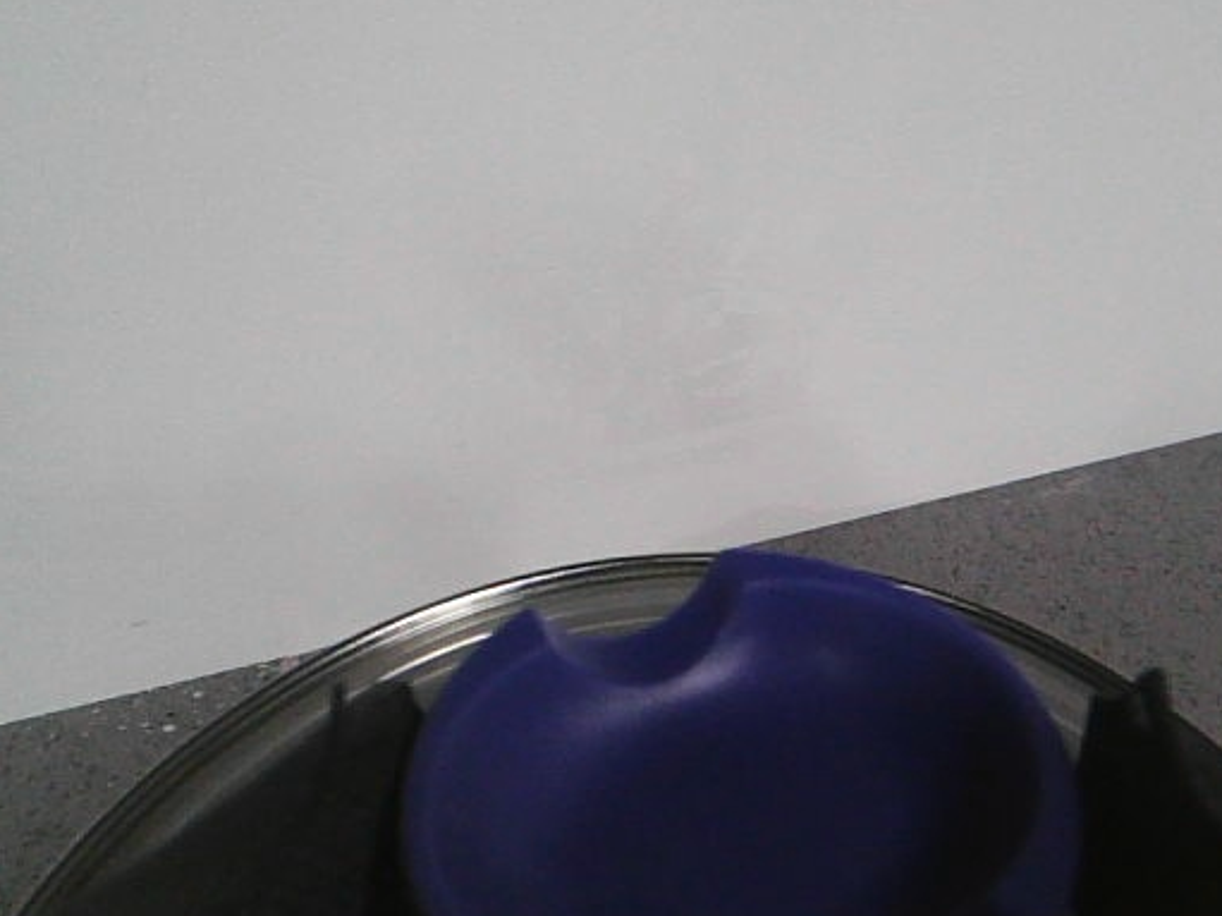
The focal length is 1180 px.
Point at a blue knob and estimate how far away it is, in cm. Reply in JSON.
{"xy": [771, 819], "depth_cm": 11.0}
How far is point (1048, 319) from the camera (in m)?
0.45
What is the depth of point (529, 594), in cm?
19.6
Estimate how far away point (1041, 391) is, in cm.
46.4
